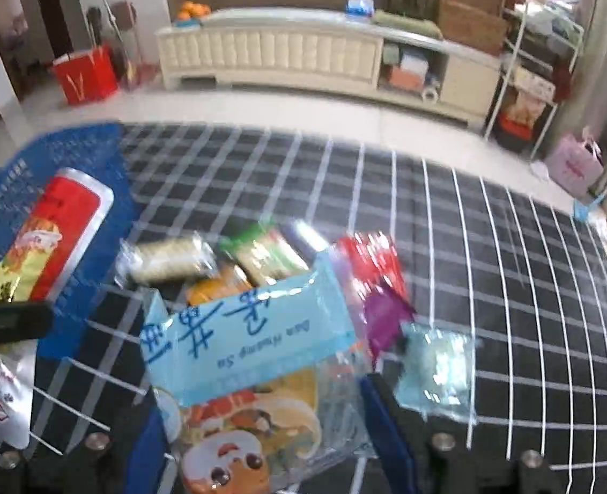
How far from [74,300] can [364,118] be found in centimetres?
142.6

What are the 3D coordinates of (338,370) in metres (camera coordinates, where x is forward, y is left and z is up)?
(0.100, -0.012, -0.039)

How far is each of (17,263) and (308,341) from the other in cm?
13.6

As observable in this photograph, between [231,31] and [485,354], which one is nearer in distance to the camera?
[485,354]

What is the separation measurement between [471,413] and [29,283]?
0.34m

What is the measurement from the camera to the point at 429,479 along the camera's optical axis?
0.06m

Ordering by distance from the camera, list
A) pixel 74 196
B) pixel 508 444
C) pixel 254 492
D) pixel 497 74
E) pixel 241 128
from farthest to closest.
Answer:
pixel 497 74 > pixel 241 128 > pixel 508 444 > pixel 74 196 > pixel 254 492

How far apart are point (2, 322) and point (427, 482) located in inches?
6.26

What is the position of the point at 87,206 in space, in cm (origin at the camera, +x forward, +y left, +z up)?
(13.2, 10.2, 2.3)

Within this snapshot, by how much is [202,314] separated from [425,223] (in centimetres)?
36.2

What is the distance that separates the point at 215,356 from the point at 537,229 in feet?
1.69

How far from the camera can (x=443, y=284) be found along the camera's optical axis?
342 millimetres

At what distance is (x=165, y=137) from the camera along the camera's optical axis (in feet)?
1.66

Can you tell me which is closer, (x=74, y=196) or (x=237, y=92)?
(x=74, y=196)

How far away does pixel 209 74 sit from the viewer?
5.090ft

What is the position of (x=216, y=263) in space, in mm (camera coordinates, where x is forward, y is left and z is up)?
(341, 92, -17)

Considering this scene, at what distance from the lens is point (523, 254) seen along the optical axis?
1.251ft

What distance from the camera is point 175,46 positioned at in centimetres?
142.0

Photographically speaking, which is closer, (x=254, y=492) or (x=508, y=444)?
(x=254, y=492)

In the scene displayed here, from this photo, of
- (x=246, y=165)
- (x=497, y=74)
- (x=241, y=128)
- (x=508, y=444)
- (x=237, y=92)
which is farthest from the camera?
(x=237, y=92)

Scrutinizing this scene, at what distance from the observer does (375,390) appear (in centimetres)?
9.4

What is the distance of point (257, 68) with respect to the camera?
149.6 centimetres

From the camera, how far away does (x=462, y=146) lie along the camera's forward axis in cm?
136.2
